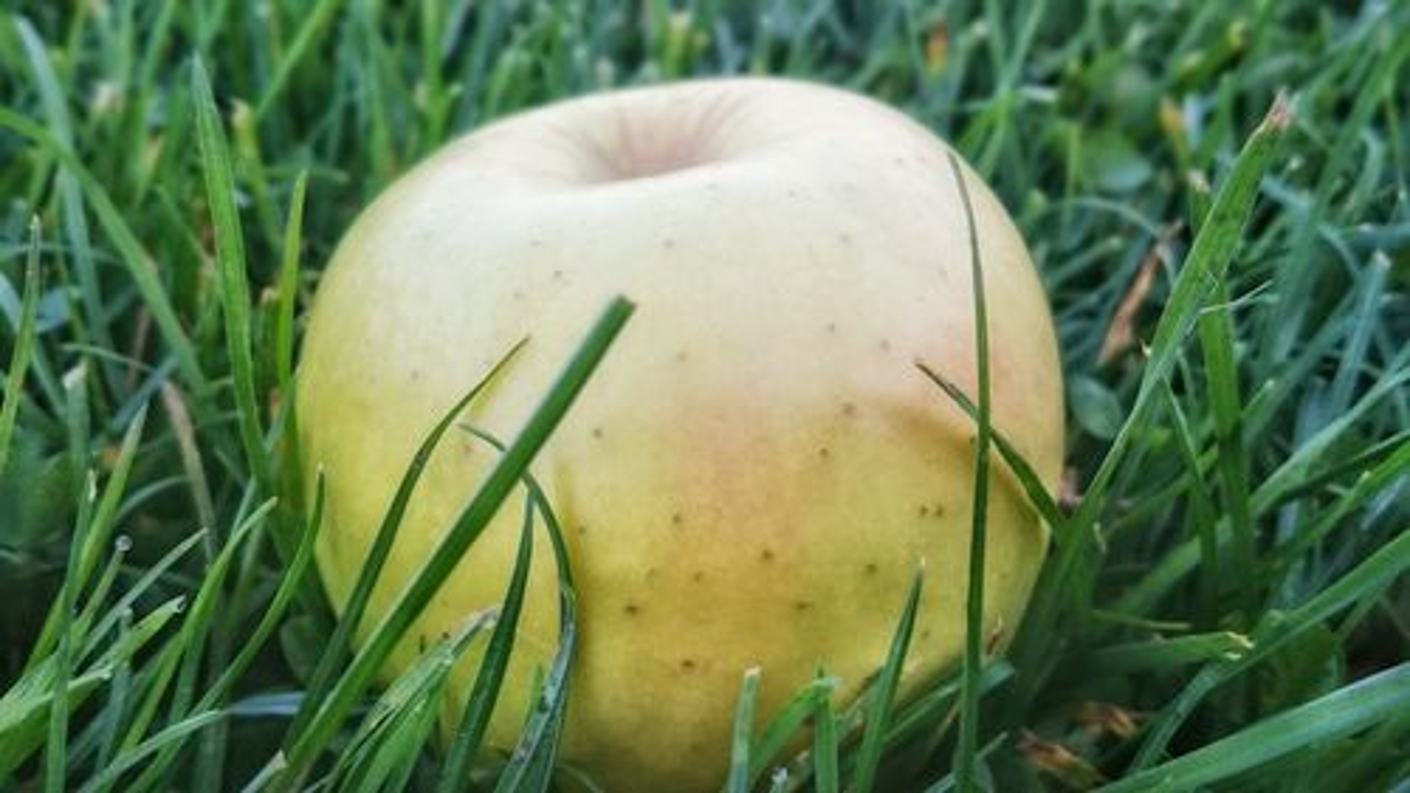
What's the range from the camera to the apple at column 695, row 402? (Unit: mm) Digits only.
269

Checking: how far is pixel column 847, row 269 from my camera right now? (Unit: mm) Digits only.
279

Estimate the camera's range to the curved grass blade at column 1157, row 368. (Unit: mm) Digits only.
278

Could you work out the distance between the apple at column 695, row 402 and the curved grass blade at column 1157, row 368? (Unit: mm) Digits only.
49

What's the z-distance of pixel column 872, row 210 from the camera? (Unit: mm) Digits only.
286

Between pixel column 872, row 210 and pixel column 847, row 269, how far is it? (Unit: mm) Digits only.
10

